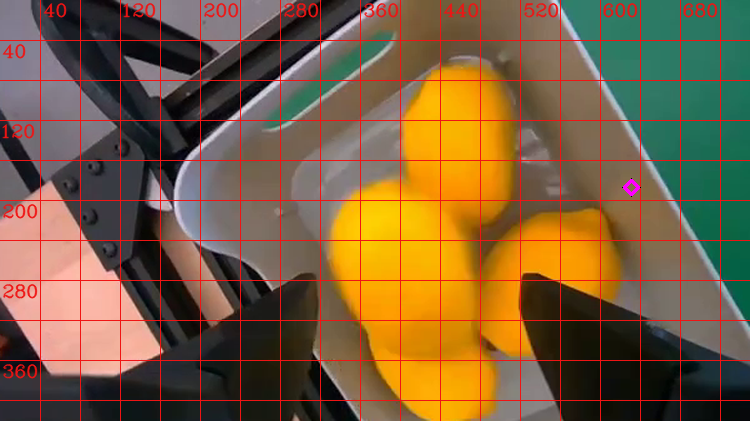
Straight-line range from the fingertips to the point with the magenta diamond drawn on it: 8.0 cm.
